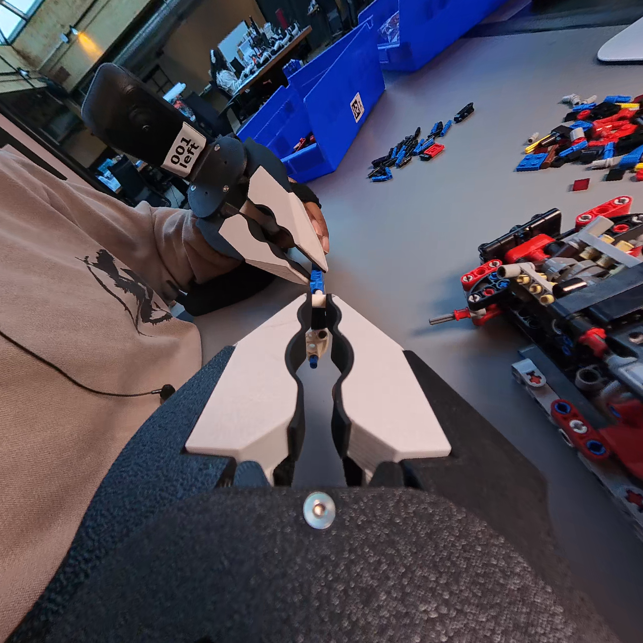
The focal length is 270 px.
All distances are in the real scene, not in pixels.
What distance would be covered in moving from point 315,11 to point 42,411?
654.0 cm

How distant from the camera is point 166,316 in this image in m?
0.347

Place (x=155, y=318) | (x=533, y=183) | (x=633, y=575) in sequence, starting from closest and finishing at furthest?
(x=633, y=575) < (x=533, y=183) < (x=155, y=318)

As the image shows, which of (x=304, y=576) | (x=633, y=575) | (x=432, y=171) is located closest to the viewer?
(x=304, y=576)

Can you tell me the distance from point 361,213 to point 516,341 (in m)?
0.227

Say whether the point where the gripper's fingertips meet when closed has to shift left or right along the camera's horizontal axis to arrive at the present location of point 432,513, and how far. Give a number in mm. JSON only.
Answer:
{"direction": "right", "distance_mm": 20}

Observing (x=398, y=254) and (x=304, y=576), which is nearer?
(x=304, y=576)

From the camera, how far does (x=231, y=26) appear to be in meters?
4.761

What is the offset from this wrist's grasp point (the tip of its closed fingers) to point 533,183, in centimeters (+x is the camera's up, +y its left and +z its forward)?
(9.4, -16.7, 5.9)

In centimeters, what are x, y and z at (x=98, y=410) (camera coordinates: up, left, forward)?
(-7.6, 18.9, 22.9)

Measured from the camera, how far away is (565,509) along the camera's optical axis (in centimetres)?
11.0

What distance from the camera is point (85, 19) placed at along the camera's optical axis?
452.3 centimetres

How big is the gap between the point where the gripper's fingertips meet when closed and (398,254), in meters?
0.127

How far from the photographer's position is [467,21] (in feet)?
1.508

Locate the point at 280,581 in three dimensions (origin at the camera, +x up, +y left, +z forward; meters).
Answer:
(-0.040, 0.006, 0.041)

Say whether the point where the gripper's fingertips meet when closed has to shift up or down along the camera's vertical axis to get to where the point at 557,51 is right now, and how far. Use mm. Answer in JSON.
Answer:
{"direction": "up", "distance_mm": 280}

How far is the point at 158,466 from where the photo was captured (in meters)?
0.060

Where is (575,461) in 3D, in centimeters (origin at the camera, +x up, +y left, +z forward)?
(-6.0, -10.9, 11.6)

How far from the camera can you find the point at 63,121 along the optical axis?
497.7 centimetres

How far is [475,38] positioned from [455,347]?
0.571 meters

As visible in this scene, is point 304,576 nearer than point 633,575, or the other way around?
point 304,576

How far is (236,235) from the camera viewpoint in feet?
0.727

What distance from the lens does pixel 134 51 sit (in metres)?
4.725

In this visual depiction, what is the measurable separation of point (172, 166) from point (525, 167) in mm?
290

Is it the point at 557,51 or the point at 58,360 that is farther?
the point at 557,51

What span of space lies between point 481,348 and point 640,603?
0.351 ft

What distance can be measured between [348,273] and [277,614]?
25.0 centimetres
